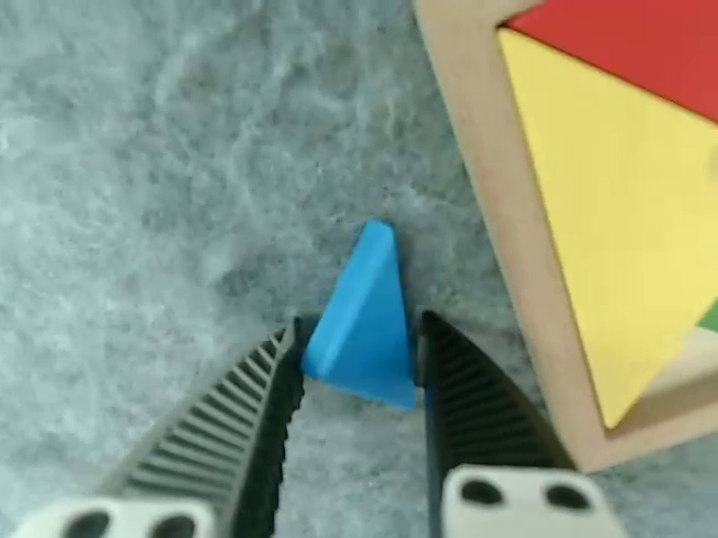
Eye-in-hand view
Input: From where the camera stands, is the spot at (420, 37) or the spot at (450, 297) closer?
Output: the spot at (420, 37)
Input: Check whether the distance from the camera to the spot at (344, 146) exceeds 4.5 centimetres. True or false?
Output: true
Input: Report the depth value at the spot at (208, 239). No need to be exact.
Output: 11 centimetres
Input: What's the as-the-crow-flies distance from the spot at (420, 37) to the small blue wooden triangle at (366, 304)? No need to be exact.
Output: 5 centimetres
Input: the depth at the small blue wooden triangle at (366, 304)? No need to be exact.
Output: 10 centimetres
